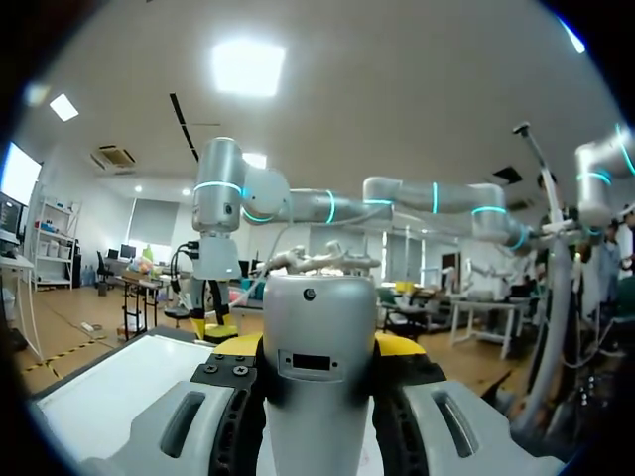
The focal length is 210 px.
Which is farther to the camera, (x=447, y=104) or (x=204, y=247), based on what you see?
(x=447, y=104)

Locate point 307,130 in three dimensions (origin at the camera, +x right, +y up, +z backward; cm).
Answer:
(-18.3, 137.4, -225.1)

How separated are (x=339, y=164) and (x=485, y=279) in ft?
11.10

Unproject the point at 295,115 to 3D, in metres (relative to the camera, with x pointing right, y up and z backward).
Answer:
(-0.299, 1.427, -1.989)

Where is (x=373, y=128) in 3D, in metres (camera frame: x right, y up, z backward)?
(0.590, 1.347, -2.113)

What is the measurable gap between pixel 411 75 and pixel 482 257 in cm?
392.5

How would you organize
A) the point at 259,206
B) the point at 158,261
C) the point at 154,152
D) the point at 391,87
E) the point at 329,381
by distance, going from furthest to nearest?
the point at 158,261, the point at 154,152, the point at 391,87, the point at 259,206, the point at 329,381

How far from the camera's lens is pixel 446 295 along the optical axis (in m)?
3.95

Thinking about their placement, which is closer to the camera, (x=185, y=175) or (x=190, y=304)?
(x=190, y=304)

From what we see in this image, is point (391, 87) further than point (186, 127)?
No

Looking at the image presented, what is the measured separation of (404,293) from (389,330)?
2.24 meters

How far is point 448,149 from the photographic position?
2.16m

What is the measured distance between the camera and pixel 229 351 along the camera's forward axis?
0.08 m

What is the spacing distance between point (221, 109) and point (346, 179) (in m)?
2.29

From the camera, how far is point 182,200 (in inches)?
160.22

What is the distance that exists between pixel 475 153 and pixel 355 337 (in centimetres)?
311.3

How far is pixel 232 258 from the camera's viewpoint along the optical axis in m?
0.37

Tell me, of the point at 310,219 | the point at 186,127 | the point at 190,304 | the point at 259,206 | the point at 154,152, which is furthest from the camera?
the point at 154,152

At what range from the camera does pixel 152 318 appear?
2081 millimetres

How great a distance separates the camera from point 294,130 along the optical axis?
2.25 m

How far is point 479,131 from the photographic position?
1.65 metres

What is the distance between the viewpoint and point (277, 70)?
1.29 m

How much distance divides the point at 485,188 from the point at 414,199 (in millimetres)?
253
